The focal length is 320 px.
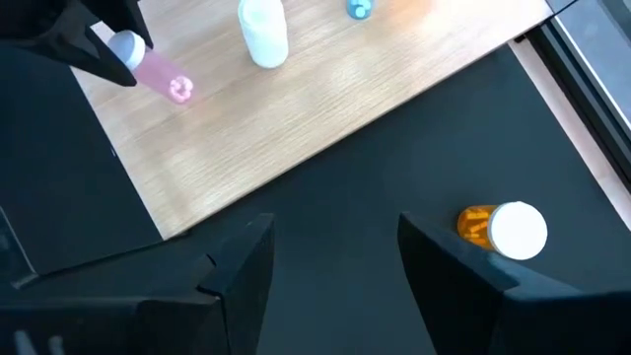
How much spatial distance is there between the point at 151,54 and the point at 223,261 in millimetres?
193

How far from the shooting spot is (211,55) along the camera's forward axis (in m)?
0.277

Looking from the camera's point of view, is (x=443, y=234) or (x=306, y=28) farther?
(x=306, y=28)

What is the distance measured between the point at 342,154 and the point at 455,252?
24.7 centimetres

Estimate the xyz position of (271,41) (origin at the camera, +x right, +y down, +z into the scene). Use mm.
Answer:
(-30, -101, 238)

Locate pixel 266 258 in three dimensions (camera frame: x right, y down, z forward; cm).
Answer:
(-1.3, 2.3, 9.2)

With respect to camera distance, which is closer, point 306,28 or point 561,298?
point 561,298

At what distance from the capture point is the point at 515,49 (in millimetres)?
332

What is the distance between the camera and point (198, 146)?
0.270 metres

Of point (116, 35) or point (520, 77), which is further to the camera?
point (520, 77)

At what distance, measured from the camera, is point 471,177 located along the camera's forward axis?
31.9cm

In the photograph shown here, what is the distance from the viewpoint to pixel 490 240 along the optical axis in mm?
255

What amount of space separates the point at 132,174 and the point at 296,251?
0.160 m

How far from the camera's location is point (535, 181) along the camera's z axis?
12.58 inches

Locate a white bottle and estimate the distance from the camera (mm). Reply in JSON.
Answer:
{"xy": [263, 32], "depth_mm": 223}

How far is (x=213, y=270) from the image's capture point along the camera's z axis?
6.8cm

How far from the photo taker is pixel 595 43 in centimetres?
31.8

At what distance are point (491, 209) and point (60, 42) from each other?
31.1 cm

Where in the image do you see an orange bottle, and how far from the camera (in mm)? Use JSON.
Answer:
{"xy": [503, 229], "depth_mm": 251}
